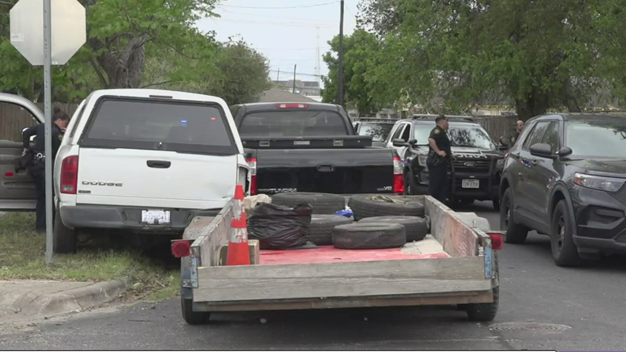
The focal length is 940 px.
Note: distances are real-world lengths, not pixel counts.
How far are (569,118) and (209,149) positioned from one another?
4.94 meters

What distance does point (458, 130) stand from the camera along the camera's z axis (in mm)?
19500

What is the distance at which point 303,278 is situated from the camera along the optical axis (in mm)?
6324

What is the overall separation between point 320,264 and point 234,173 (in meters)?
3.78

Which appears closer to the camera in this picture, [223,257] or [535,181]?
[223,257]

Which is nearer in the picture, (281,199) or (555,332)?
(555,332)

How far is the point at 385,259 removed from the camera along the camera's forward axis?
7398mm

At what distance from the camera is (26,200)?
12742mm

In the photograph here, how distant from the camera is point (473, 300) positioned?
6645 millimetres

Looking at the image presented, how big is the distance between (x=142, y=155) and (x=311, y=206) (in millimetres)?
1853

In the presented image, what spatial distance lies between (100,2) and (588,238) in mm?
11873

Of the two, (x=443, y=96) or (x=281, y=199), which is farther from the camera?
(x=443, y=96)

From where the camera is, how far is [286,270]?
6.32 m

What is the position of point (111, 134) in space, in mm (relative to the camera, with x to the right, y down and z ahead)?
(-2135, -436, 9922)

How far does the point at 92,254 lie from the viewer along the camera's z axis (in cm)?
1088

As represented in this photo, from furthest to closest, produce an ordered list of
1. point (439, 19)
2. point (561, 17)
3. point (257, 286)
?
point (439, 19) → point (561, 17) → point (257, 286)

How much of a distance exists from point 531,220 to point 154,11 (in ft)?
31.7

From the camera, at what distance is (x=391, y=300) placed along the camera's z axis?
6.52 meters

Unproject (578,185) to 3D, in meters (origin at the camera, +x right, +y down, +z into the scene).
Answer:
(3.02, 0.11, 10.68)

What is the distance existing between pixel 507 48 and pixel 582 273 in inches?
621

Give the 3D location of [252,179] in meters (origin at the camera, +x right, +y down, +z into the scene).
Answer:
(-0.70, 0.04, 10.89)

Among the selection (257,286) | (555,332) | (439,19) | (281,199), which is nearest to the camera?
(257,286)

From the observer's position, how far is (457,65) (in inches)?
1218
